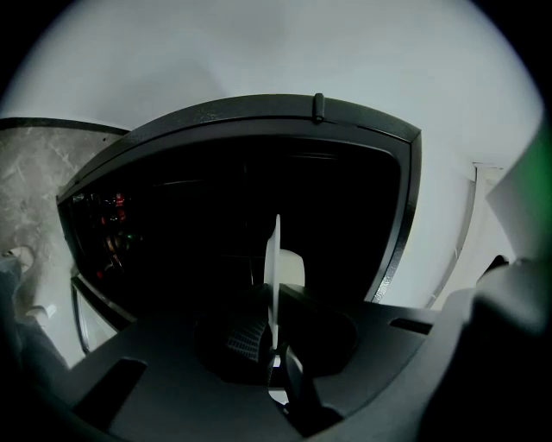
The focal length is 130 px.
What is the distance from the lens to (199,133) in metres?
0.08

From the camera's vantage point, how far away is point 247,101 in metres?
0.07

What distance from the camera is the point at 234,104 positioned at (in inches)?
2.91

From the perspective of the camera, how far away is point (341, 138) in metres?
0.08

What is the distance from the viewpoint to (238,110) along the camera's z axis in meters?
0.08

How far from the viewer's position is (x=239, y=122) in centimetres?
7.9

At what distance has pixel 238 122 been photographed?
79 millimetres
